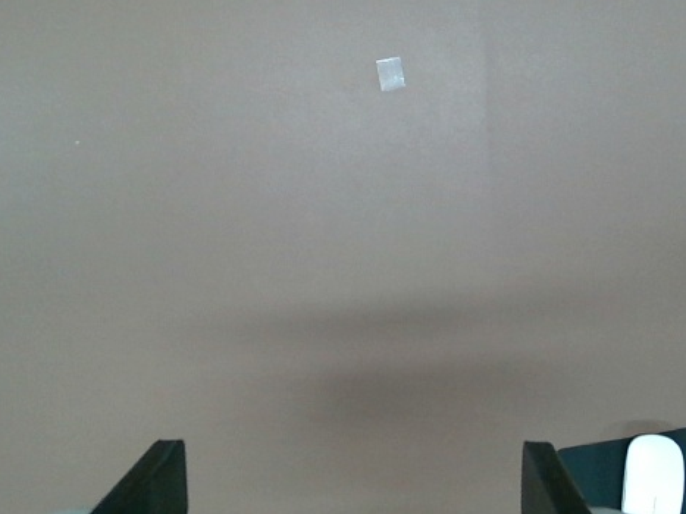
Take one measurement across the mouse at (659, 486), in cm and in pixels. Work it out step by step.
True size: about 5.9 cm
Edges: (623, 484), (683, 488)
Apparent size = sqrt((683 - 623)^2 + (488 - 484)^2) = 60 px
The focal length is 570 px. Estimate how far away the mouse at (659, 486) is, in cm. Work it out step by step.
Distance from the camera = focal length * true size / apparent size = 570 * 5.9 / 60 = 56.0 cm
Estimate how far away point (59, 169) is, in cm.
57.6
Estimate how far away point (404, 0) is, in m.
0.537
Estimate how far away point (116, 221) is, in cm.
58.0
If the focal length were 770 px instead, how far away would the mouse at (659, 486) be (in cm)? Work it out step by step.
Distance from the camera = focal length * true size / apparent size = 770 * 5.9 / 60 = 75.7 cm
